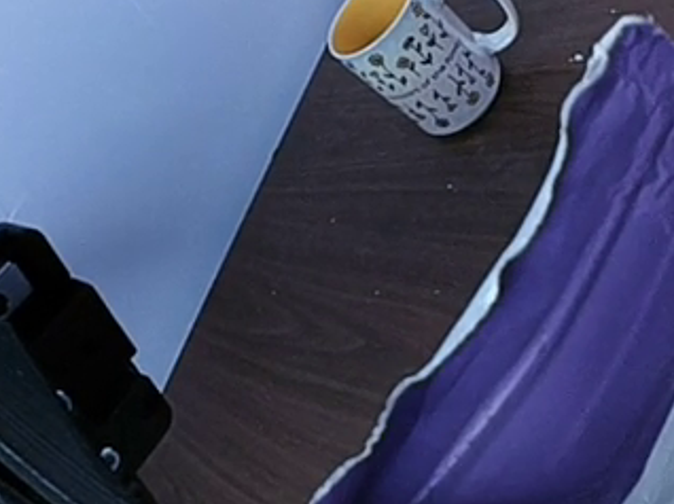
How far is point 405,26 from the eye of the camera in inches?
19.44

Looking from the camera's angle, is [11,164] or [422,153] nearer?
[422,153]

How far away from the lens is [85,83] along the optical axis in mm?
697

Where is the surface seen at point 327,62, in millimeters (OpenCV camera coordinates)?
(-10, -213, 793)

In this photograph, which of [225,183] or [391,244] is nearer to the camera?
[391,244]

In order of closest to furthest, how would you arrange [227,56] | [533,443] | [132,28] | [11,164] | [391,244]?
[533,443] < [391,244] < [11,164] < [132,28] < [227,56]

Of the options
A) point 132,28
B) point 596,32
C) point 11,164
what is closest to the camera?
point 596,32

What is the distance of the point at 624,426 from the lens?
0.364 feet

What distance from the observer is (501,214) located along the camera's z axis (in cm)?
50.5

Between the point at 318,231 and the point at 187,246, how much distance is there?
0.638 feet

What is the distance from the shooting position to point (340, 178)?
0.672 meters

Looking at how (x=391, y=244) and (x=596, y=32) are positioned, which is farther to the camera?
(x=391, y=244)

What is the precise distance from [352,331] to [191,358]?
8.88 inches

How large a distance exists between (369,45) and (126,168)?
0.341 metres

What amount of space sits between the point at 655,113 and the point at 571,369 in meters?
0.047

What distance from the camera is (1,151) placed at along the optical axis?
0.646m

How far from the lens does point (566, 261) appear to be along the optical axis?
108mm

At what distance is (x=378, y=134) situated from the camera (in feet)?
2.155

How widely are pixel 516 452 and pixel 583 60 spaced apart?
46.9 cm

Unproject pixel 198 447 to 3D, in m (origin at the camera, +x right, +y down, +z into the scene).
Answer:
(-0.125, 0.181, 0.637)

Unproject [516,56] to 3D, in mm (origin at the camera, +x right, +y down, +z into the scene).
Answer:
(149, -159, 565)

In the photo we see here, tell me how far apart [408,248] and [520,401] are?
457 mm

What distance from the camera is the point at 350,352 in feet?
1.814
